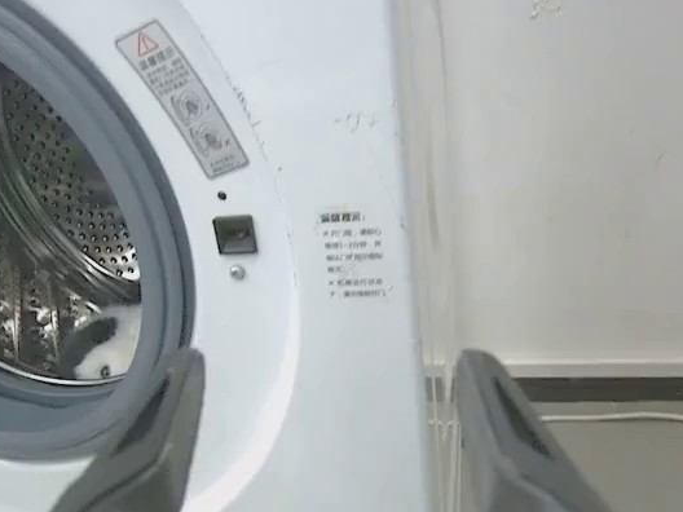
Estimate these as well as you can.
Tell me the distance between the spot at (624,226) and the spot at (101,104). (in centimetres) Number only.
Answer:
73
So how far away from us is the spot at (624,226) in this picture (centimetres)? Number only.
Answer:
88
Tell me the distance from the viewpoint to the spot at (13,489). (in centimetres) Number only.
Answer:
48
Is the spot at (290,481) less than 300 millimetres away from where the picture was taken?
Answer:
No
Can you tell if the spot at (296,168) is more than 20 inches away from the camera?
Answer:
No
